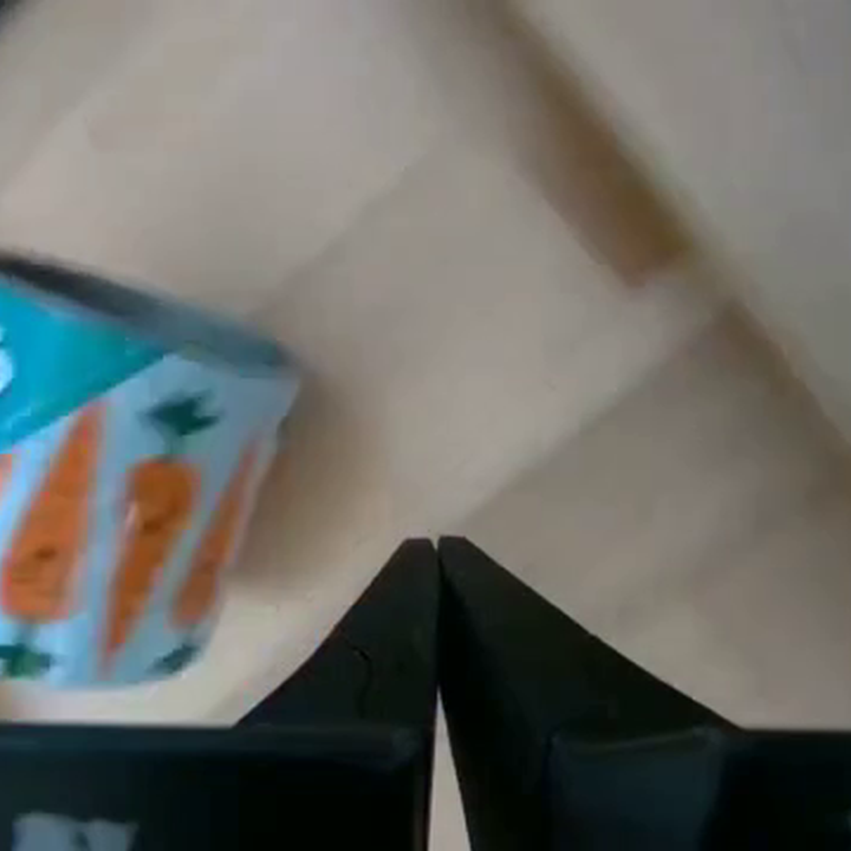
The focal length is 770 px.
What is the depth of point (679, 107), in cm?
14.1
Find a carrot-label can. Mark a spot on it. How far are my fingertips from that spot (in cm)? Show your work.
Where the fingertips would meet: at (430, 567), depth ~ 11.0 cm
Carrot-label can: at (98, 410), depth ~ 11.8 cm
Forward = object depth - fingertip depth = 11.8 - 11.0 = 0.8 cm
Right of the fingertips ~ -5.1 cm
Down from the fingertips ~ -2.3 cm
Straight-line distance = sqrt(forward**2 + right**2 + down**2) = sqrt(0.8**2 + (-5.1)**2 + (-2.3)**2) = 5.7 cm
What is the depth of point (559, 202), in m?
0.148
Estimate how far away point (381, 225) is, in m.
0.159
